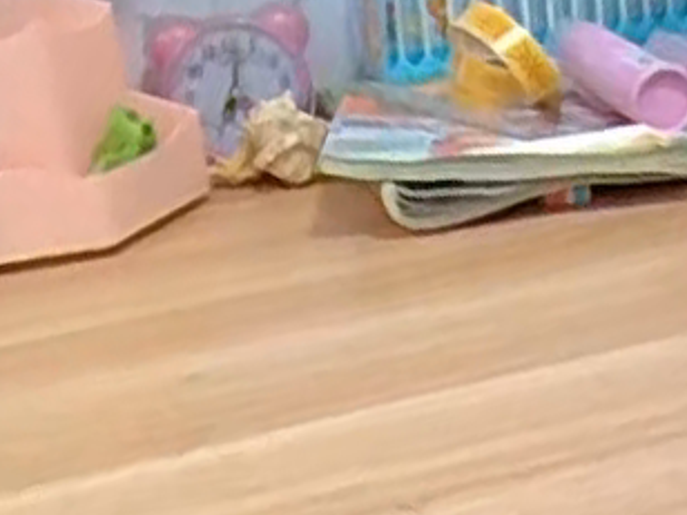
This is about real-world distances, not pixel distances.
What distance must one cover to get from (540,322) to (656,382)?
0.244 feet

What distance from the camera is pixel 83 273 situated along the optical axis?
2.243 feet

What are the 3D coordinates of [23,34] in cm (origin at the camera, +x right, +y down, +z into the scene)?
(-15.1, -10.6, 69.5)

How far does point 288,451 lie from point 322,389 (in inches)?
2.01

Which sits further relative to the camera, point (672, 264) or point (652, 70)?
point (652, 70)

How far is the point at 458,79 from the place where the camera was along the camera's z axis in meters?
0.790

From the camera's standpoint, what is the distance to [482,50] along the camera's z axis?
772 mm

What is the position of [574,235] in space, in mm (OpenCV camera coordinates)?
(108, -11, 654)

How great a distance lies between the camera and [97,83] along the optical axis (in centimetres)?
74.4

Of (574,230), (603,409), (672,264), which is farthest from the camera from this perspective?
(574,230)

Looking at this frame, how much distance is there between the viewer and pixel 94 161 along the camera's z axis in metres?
0.730

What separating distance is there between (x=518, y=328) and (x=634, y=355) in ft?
0.178

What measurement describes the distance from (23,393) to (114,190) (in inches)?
7.85

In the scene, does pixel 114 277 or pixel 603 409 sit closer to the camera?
pixel 603 409

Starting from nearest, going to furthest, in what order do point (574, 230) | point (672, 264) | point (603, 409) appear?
1. point (603, 409)
2. point (672, 264)
3. point (574, 230)

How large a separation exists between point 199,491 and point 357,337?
0.432 ft

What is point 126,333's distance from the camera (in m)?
0.595

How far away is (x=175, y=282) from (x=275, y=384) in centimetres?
15.3

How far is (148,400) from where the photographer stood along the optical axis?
0.525m

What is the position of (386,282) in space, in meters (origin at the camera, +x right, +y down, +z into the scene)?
(0.019, 0.011, 0.626)

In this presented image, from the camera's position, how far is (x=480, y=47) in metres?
0.771

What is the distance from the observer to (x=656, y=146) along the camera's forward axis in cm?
65.5
